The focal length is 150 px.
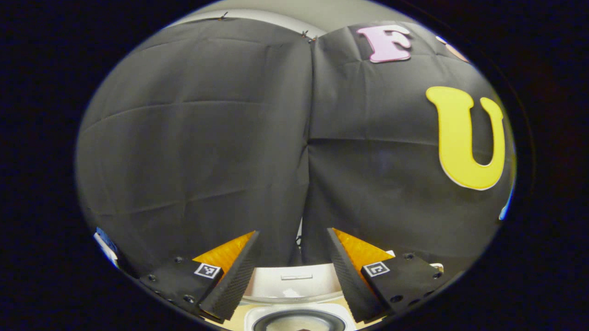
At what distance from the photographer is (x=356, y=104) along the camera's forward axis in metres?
0.480

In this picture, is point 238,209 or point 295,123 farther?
point 295,123

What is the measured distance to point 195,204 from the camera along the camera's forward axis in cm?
47.2

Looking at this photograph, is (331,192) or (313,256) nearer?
(331,192)

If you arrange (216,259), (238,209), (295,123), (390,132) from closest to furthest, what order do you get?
(216,259) < (390,132) < (238,209) < (295,123)

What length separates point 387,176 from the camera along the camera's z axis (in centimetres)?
42.3

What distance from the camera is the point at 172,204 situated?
16.33 inches

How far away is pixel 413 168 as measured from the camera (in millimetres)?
349

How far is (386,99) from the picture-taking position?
1.261ft

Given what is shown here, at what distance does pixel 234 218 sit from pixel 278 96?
63.4 centimetres

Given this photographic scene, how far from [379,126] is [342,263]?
0.487m

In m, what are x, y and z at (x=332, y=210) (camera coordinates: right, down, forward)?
(0.169, 0.226, 0.610)

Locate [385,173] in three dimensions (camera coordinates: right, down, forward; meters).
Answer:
(0.305, 0.029, 0.429)

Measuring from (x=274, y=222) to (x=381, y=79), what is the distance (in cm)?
82.0

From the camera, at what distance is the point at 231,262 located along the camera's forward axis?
79 millimetres

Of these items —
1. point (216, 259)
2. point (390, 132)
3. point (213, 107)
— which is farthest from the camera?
point (213, 107)

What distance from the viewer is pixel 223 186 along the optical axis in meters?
0.529

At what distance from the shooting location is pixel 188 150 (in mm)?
443

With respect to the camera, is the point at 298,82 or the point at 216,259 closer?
the point at 216,259

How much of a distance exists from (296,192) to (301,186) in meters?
0.038

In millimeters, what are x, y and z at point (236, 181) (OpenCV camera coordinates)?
(-231, 73, 552)

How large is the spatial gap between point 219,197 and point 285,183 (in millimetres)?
292

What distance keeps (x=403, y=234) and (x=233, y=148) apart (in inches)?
29.02
